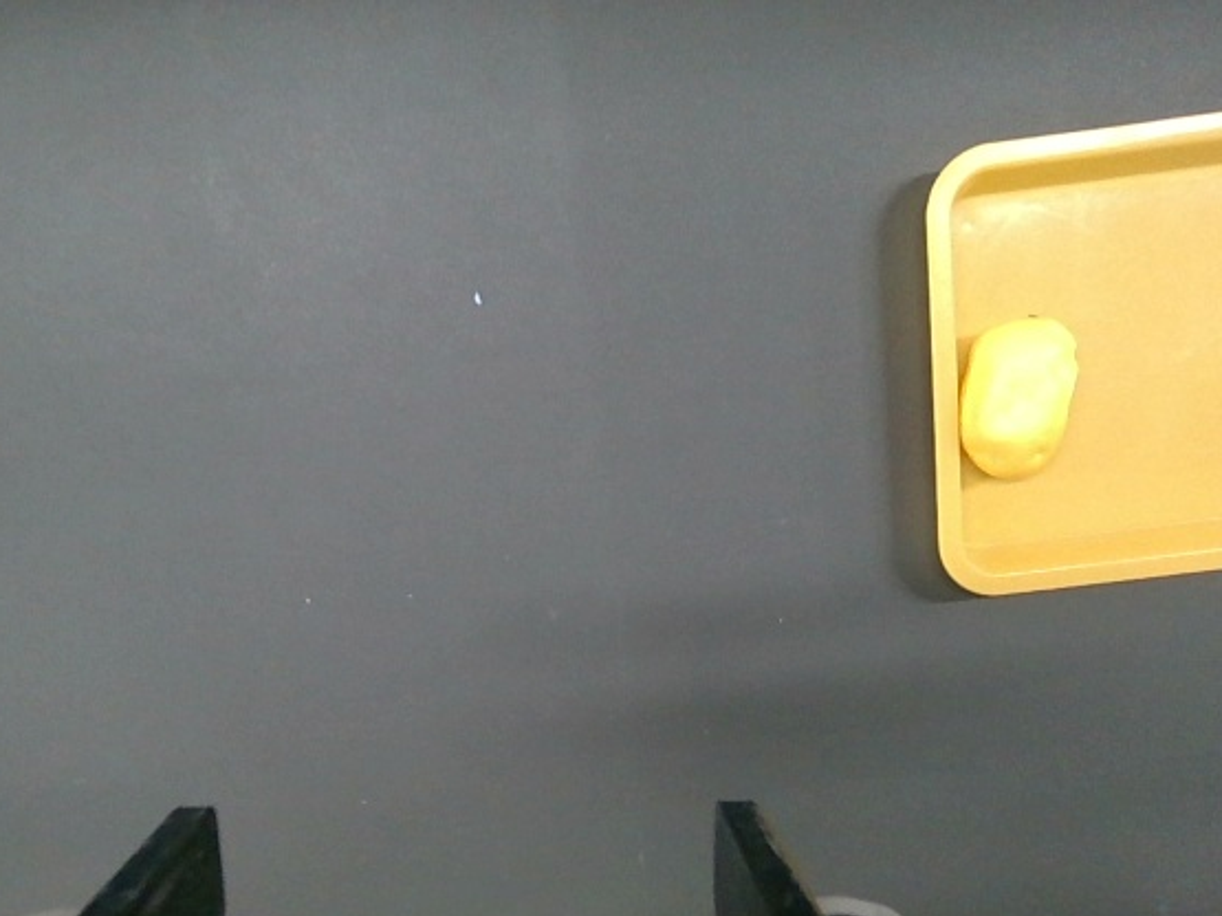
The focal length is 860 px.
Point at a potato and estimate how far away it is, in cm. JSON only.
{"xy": [1018, 397], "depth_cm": 48.3}
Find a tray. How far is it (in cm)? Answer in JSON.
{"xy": [1135, 245], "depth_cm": 51.1}
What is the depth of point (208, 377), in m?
0.535
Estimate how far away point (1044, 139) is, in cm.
48.2
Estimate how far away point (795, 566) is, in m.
0.553
